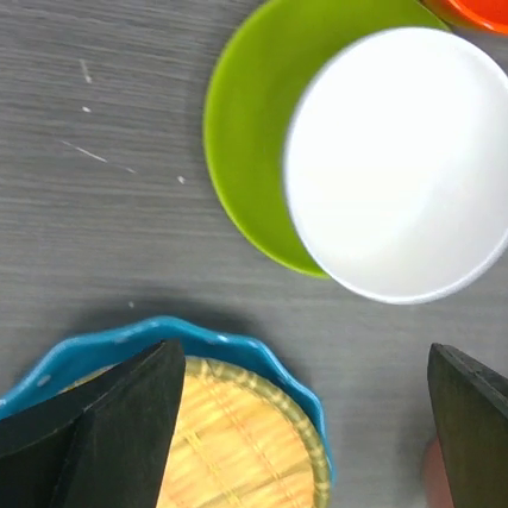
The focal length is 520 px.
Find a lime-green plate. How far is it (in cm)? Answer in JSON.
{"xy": [293, 35], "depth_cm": 25.6}
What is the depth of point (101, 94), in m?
0.25
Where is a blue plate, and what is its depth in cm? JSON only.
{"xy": [93, 351], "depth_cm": 25.8}
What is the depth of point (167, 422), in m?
0.13
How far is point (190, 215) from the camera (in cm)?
27.6
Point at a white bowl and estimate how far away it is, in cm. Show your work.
Position in the image: (408, 145)
Opposite edges: (314, 258), (502, 70)
Size in the image = sqrt((502 - 314)**2 + (258 - 70)**2) = 266 px
Physical size ~ 11.5 cm
Depth = focal length * physical size / size in the image = 520 * 11.5 / 266 = 22.5 cm
